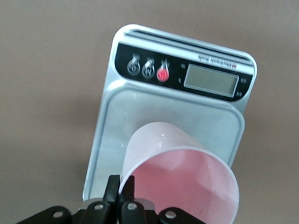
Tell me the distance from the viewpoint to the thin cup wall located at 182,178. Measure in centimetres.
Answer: 20.6
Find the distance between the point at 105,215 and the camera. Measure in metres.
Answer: 0.113
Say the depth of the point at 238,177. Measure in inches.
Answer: 11.5
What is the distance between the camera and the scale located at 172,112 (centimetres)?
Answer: 22.3
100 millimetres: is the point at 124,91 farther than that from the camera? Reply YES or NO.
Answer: YES
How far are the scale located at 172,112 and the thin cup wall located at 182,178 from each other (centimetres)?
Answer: 6.0
